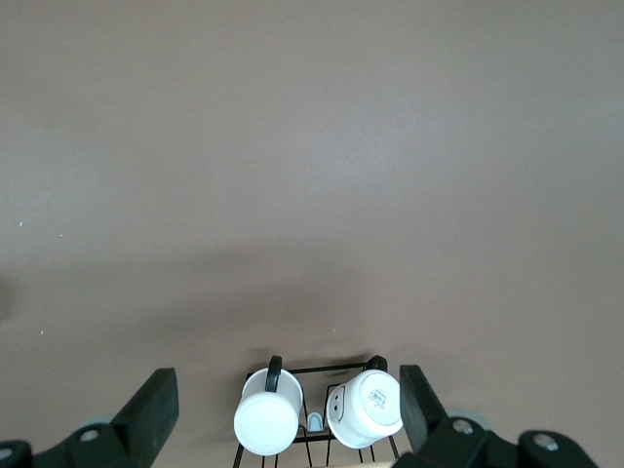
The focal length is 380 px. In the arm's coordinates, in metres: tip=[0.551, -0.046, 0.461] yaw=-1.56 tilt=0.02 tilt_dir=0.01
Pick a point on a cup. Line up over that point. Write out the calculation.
Cup: pixel (271, 400)
Spot straight below the gripper: (305, 244)
Error right in the image ~ -0.047 m
Error up in the image ~ -0.194 m
Image right, in the arm's axes = (cos(yaw), sin(yaw)) = (cos(-1.56), sin(-1.56)) = (0.011, -1.000)
Image up, in the arm's axes = (-sin(yaw), cos(yaw)) = (1.000, 0.011)
Move = error right * image right + error up * image up = -0.047 * (0.011, -1.000) + (-0.194) * (1.000, 0.011) = (-0.195, 0.045) m
Target = tip + move = (0.551, -0.046) + (-0.195, 0.045) = (0.356, -0.001) m
Distance to move = sqrt((-0.195)**2 + 0.045**2) = 0.200 m
Lined up before the move (within 0.02 m)? 0.200 >= 0.02, so no
